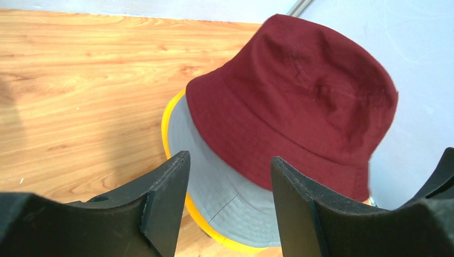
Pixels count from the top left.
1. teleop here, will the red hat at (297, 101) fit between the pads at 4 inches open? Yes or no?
No.
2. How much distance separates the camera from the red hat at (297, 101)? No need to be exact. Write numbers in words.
Nine inches.
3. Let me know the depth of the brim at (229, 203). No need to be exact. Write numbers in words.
Ten inches.
